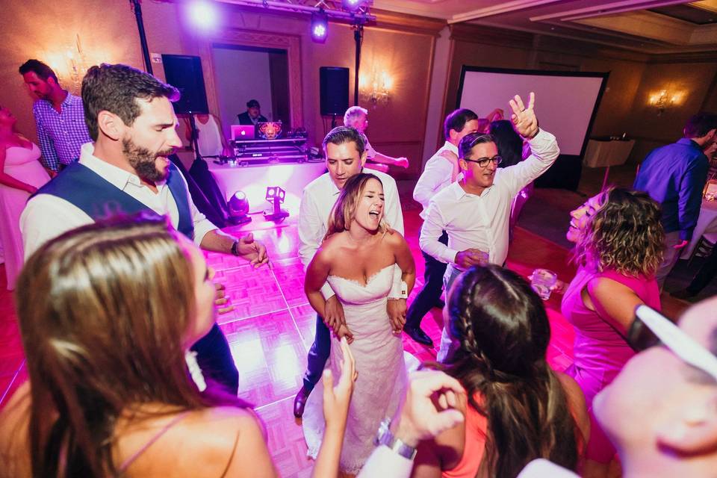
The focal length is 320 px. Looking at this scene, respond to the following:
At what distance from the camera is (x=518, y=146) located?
5480 millimetres

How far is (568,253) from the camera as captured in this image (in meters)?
4.85

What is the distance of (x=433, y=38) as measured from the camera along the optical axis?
7352 mm

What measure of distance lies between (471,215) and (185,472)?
2179 millimetres

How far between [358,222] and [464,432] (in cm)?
119

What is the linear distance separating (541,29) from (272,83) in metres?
6.98

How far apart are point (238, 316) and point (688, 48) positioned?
14426 mm

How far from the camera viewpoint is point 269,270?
13.6ft

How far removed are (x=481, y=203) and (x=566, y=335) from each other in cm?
187

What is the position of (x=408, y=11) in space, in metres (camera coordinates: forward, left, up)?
(6.68, -1.04, 4.68)

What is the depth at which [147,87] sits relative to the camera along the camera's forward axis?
151 centimetres

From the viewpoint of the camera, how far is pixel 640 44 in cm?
970

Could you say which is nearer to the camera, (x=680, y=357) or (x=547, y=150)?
(x=680, y=357)

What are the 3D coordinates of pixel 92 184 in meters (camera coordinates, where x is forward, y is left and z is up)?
(1.42, 1.17, 0.24)

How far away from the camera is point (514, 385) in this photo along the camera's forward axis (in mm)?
946

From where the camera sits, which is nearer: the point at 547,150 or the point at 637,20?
the point at 547,150

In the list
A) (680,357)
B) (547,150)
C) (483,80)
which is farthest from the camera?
(483,80)

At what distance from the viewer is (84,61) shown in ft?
16.6

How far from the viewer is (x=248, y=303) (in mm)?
3559

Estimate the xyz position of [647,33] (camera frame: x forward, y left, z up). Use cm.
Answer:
(818, -730, 519)

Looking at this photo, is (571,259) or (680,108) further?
(680,108)

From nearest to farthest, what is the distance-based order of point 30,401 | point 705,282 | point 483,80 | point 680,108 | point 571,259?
point 30,401, point 571,259, point 705,282, point 483,80, point 680,108

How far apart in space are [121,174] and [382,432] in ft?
5.09
